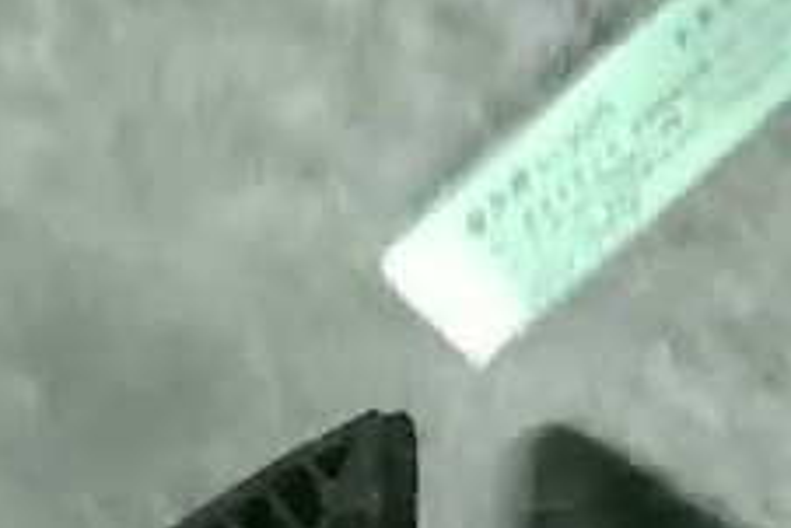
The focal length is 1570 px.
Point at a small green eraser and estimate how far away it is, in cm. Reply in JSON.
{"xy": [635, 131], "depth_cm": 16.6}
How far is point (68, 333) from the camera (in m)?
0.190
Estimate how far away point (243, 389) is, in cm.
19.0
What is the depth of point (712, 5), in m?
0.166
